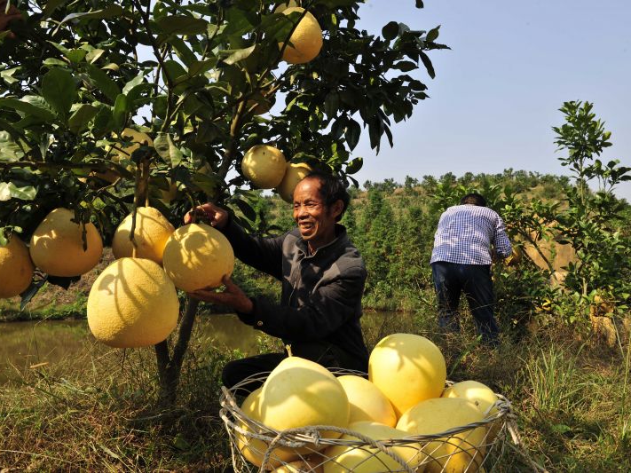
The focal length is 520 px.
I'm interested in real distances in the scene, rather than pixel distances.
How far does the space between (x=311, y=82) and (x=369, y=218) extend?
12.1 metres

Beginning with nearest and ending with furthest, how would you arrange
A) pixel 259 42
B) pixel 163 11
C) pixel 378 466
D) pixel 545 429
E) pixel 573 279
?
1. pixel 378 466
2. pixel 259 42
3. pixel 163 11
4. pixel 545 429
5. pixel 573 279

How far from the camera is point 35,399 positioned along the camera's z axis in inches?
86.0

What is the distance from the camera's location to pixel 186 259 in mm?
1145

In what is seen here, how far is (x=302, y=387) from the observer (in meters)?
1.13

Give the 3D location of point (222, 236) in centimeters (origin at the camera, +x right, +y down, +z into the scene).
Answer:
(-22, 0, 123)

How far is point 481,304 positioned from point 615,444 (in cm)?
162

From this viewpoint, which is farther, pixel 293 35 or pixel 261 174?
pixel 261 174

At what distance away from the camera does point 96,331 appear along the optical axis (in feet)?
3.56

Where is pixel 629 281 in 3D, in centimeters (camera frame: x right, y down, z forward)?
(266, 38, 443)

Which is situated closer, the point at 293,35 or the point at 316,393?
the point at 316,393

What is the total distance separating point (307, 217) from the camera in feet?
6.12

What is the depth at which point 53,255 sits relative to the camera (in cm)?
121

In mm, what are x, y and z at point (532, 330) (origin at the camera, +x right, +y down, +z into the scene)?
(1710, 743, 4109)

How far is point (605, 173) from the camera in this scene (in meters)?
4.68

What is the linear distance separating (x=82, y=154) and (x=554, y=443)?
2.29 metres

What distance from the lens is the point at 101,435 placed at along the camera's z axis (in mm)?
1892

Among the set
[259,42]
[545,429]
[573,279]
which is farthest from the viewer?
[573,279]

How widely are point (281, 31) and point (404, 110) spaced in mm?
683

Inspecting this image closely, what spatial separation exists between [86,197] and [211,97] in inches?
16.1

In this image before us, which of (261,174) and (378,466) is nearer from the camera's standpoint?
(378,466)

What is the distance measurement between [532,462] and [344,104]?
124 cm

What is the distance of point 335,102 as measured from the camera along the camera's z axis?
1.69 metres
